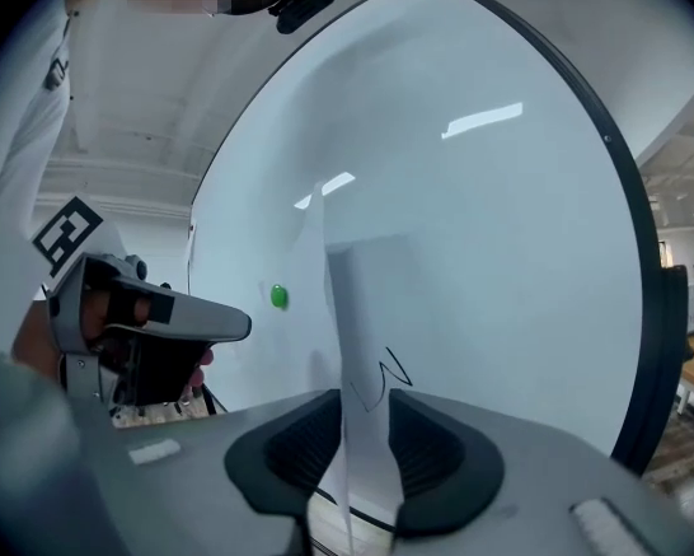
1. What's the camera-distance offset of the spot at (x=221, y=387) beyond the spot at (x=355, y=141)?
302 millimeters
2. Which is the more faraway one, the spot at (x=207, y=155) or the spot at (x=298, y=294)?
The spot at (x=207, y=155)
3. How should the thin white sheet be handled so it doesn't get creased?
Pinch it lightly by the edge.
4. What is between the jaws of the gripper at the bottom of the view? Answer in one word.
Paper
5. Find the difference in distance from the camera, the magnet at (x=278, y=297) versus the spot at (x=318, y=281).
31 millimeters
6. How far back from the lens is the spot at (x=202, y=256)?
548 millimeters
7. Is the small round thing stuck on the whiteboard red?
No, the small round thing on the whiteboard is green.
